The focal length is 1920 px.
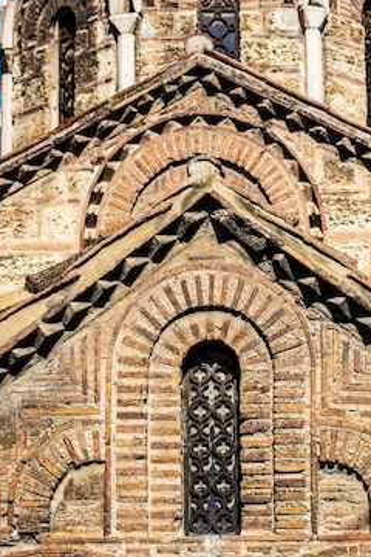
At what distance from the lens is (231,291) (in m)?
15.2

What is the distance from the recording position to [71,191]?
2096 centimetres

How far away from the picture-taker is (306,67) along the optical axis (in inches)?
914

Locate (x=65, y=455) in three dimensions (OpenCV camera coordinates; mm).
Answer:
(-928, 1371, 14911)

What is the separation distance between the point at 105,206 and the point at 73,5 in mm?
4072

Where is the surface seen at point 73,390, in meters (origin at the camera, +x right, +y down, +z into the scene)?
(-0.87, 0.87, 15.01)

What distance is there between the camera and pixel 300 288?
1517cm

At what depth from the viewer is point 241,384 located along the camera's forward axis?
1516cm

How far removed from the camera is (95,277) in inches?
593

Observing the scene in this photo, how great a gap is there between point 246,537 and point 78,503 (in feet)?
4.36

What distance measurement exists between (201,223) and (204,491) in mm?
2120

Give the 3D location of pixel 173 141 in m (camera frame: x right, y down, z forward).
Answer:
(-0.13, -1.51, 21.20)

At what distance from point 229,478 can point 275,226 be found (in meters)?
2.04

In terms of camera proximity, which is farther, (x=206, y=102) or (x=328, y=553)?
(x=206, y=102)

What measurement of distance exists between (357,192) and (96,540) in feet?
23.2

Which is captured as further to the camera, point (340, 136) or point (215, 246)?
point (340, 136)

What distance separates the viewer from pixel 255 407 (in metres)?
15.1

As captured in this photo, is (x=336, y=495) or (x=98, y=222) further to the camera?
(x=98, y=222)

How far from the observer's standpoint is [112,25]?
23454 mm

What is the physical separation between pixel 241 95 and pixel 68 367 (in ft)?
22.4

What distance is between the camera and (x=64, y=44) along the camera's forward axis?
2423 cm
